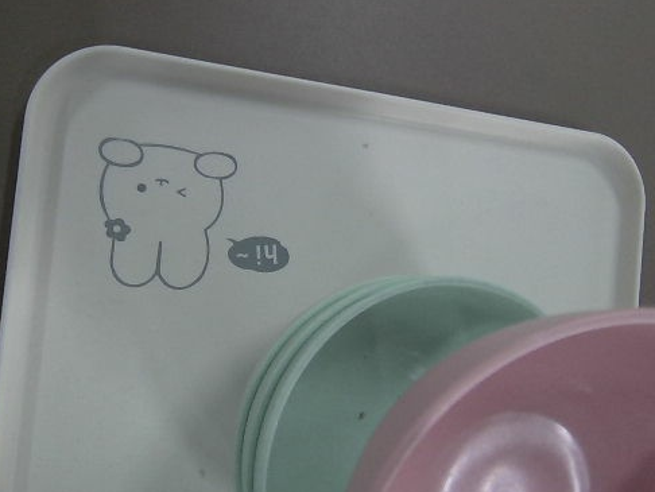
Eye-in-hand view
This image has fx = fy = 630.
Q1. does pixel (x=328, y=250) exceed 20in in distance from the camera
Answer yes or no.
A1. no

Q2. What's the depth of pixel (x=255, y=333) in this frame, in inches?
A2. 11.2

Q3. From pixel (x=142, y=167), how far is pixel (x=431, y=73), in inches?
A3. 5.9

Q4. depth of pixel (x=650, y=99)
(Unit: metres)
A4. 0.362

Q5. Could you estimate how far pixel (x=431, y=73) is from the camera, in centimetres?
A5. 31.7

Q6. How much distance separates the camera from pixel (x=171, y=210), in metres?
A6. 0.272

